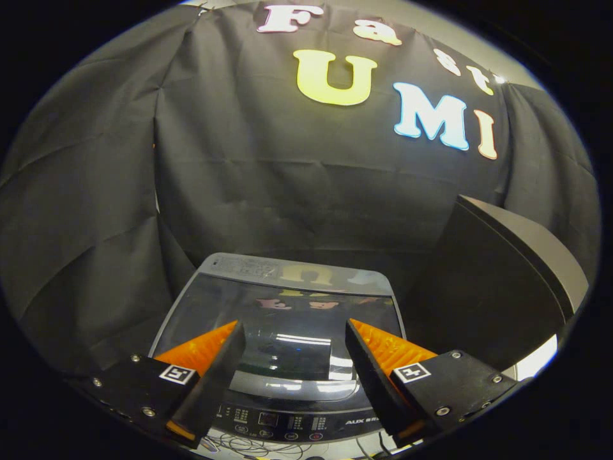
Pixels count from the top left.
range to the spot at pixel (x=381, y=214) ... 80.9 cm
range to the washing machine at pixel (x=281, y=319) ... 31.1 cm
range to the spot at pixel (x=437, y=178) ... 73.4 cm
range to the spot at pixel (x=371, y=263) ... 89.9 cm
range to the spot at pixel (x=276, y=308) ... 32.7 cm
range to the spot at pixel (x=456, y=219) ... 29.2 cm
